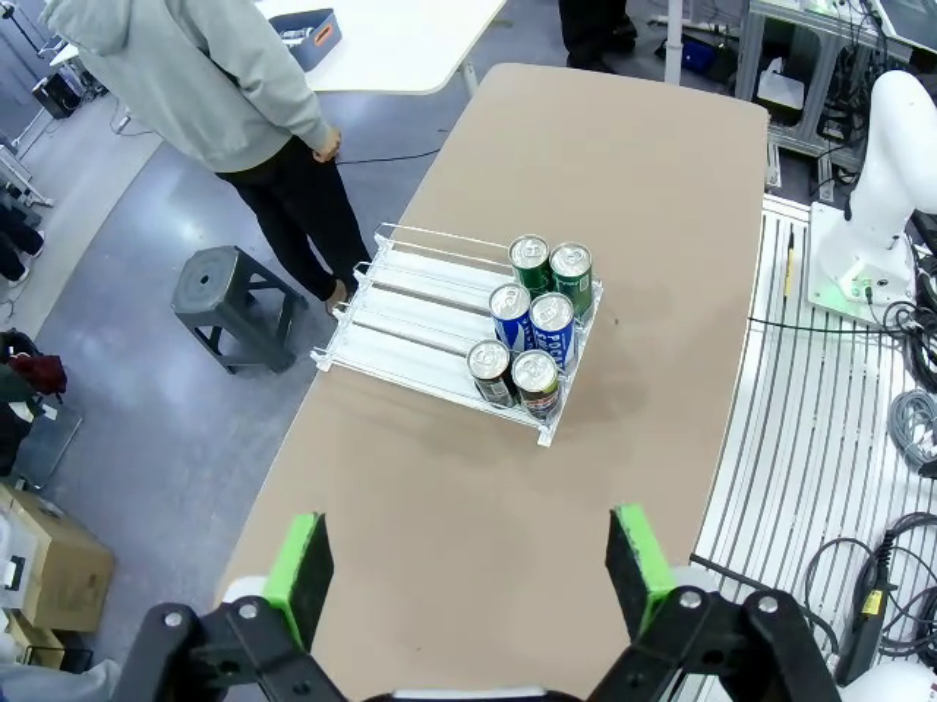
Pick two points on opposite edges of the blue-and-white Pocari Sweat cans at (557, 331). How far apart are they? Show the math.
Physical size ≈ 4.8 cm
Edges: (533, 333), (574, 330)
Size in pixels = √((574 - 533)² + (333 - 330)²) = 41 px
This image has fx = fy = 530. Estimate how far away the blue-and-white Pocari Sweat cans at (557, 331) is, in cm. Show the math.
Distance = focal length · physical size / size in pixels = 530 · 4.8 / 41 = 62.0 cm
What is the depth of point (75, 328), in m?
2.31
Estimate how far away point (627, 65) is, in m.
2.31
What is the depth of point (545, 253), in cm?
64.0
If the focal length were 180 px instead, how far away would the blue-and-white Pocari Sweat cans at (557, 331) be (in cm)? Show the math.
Distance = focal length · physical size / size in pixels = 180 · 4.8 / 41 = 21.1 cm
